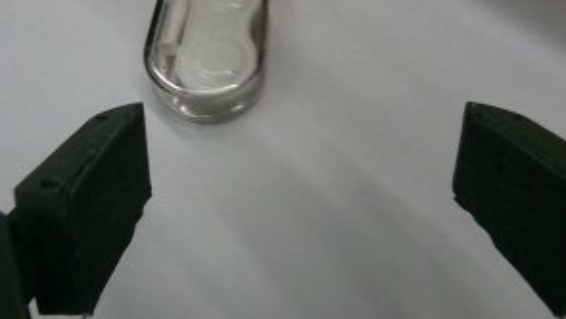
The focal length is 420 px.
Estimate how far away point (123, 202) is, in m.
0.078
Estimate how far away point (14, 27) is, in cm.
16.3
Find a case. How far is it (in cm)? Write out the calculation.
Pixel: (208, 41)
Endpoints: (147, 36), (266, 44)
Size in the image = sqrt((266 - 147)^2 + (44 - 36)^2) = 119 px
Physical size: about 4.0 cm
Depth = focal length * physical size / size in the image = 420 * 4.0 / 119 = 14.1 cm
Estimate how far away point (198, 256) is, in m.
0.119
